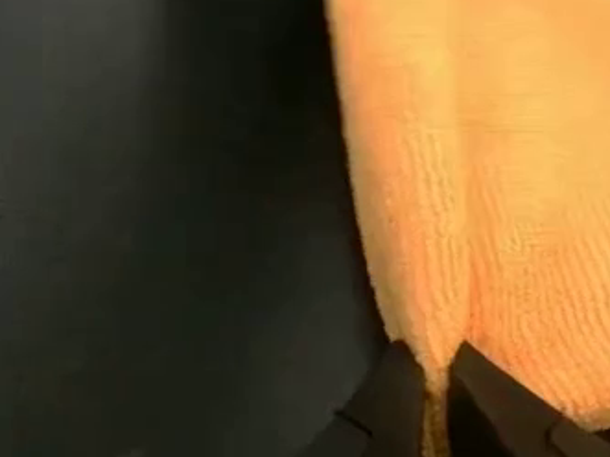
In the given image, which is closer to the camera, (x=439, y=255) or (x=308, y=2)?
(x=439, y=255)

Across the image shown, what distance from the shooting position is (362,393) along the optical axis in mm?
81

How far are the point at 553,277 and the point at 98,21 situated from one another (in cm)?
12.0

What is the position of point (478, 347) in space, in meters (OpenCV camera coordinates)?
(0.032, 0.022, 0.106)

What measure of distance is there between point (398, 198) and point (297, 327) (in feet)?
0.10

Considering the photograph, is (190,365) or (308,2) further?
(308,2)

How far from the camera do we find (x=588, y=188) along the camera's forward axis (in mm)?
124

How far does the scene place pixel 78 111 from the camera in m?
0.14

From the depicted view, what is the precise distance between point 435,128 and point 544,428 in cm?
7.2

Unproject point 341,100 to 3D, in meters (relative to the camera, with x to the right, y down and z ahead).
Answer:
(0.009, -0.028, 0.132)

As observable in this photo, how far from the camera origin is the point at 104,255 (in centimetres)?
11.6

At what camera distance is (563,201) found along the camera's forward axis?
12.2cm

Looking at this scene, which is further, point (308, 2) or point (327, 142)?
point (308, 2)

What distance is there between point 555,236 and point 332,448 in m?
0.08

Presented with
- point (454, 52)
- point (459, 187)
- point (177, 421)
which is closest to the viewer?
point (177, 421)

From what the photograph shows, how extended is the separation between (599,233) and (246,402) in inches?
3.09

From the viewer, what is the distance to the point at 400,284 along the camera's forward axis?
0.11m

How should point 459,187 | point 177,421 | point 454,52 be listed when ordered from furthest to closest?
point 454,52
point 459,187
point 177,421

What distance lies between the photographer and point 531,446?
2.45 inches

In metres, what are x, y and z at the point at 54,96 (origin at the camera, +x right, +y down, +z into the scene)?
(-0.054, -0.028, 0.137)

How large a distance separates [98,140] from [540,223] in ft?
0.31

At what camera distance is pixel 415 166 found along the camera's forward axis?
0.12 m

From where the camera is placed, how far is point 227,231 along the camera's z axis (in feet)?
0.39
